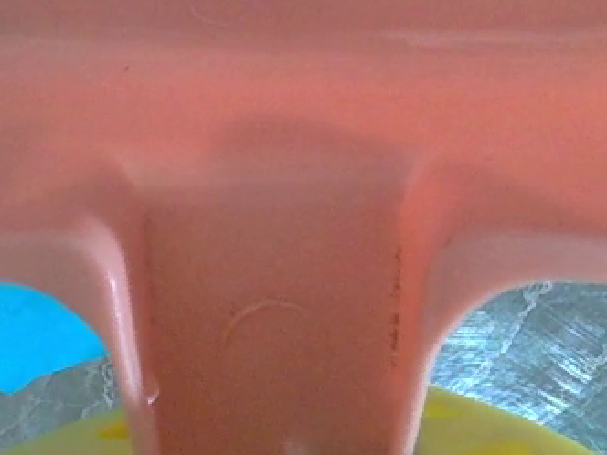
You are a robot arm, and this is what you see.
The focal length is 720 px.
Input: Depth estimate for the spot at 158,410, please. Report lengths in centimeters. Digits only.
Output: 6.4
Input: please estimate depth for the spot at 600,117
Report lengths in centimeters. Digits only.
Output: 7.1
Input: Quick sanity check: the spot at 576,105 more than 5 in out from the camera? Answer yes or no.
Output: no
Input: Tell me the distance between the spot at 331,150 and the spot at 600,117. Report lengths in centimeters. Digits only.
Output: 2.9
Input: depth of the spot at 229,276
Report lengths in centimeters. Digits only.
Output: 6.0
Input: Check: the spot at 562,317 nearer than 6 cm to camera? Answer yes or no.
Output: no
